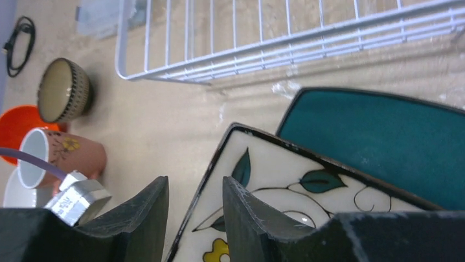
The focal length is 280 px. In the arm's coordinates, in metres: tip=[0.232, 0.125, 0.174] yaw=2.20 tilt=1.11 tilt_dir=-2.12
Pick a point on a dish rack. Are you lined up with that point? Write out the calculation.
Dish rack: at (418, 12)
Spot straight below the gripper: (258, 178)
Gap right in the image ≈ 0.108 m
Gap up in the image ≈ 0.084 m
Image right, in the arm's axes = (cos(yaw), sin(yaw)) = (cos(2.20), sin(2.20)) = (-0.589, 0.808)
Image up, in the arm's axes = (-sin(yaw), cos(yaw)) = (-0.808, -0.589)
Move = gap right · image right + gap up · image up = 0.108 · (-0.589, 0.808) + 0.084 · (-0.808, -0.589) = (-0.131, 0.038) m
Target = tip + move = (0.232, 0.125) + (-0.131, 0.038) = (0.101, 0.163) m
Length of the move = √((-0.131)² + 0.038²) = 0.136 m
Lined up (within 0.02 m)? 0.136 ≥ 0.02, so no
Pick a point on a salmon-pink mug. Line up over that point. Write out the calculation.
Salmon-pink mug: at (72, 152)
Spot straight below the gripper: (258, 178)
Gap right in the image ≈ -0.283 m
Gap up in the image ≈ 0.038 m
Image right, in the arm's axes = (cos(yaw), sin(yaw)) = (cos(2.20), sin(2.20)) = (-0.589, 0.808)
Image up, in the arm's axes = (-sin(yaw), cos(yaw)) = (-0.808, -0.589)
Move = gap right · image right + gap up · image up = -0.283 · (-0.589, 0.808) + 0.038 · (-0.808, -0.589) = (0.136, -0.251) m
Target = tip + move = (0.232, 0.125) + (0.136, -0.251) = (0.368, -0.126) m
Length of the move = √(0.136² + (-0.251)²) = 0.285 m
Lined up already (within 0.02 m)? 0.285 ≥ 0.02, so no
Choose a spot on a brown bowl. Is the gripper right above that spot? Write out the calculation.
Brown bowl: at (64, 93)
Spot straight below the gripper: (258, 178)
Gap right in the image ≈ -0.335 m
Gap up in the image ≈ 0.133 m
Image right, in the arm's axes = (cos(yaw), sin(yaw)) = (cos(2.20), sin(2.20)) = (-0.589, 0.808)
Image up, in the arm's axes = (-sin(yaw), cos(yaw)) = (-0.808, -0.589)
Move = gap right · image right + gap up · image up = -0.335 · (-0.589, 0.808) + 0.133 · (-0.808, -0.589) = (0.090, -0.349) m
Target = tip + move = (0.232, 0.125) + (0.090, -0.349) = (0.322, -0.224) m
Length of the move = √(0.090² + (-0.349)²) = 0.360 m
Lined up (within 0.02 m)? 0.360 ≥ 0.02, so no
